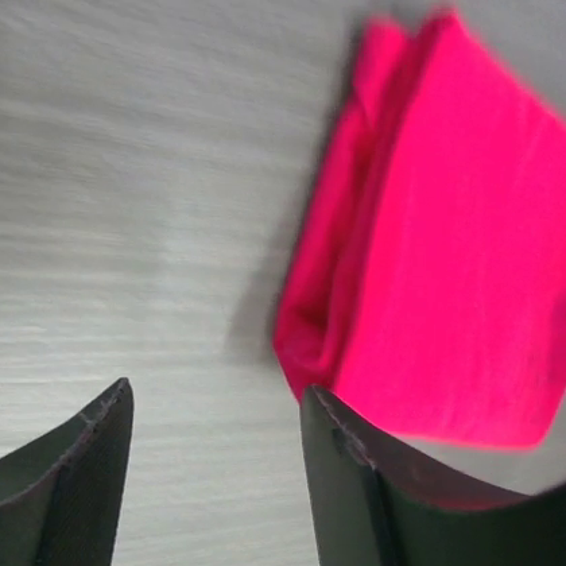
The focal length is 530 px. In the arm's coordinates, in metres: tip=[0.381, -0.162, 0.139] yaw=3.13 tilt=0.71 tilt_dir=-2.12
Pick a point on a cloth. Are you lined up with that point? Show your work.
Cloth: at (469, 228)
Going straight down, the gripper lands at: (123, 299)
Offset right in the picture ≈ 0.188 m
Offset up in the picture ≈ 0.030 m
Picture right, in the arm's axes = (cos(yaw), sin(yaw)) = (cos(3.13), sin(3.13)) = (-1.000, 0.012)
Picture up, in the arm's axes = (-sin(yaw), cos(yaw)) = (-0.012, -1.000)
Move = offset right × picture right + offset up × picture up = 0.188 × (-1.000, 0.012) + 0.030 × (-0.012, -1.000) = (-0.188, -0.028) m
Target = tip + move = (0.381, -0.162) + (-0.188, -0.028) = (0.193, -0.190) m
Length of the move = √((-0.188)² + (-0.028)²) = 0.190 m
Lined up (within 0.02 m)? 0.190 ≥ 0.02, so no
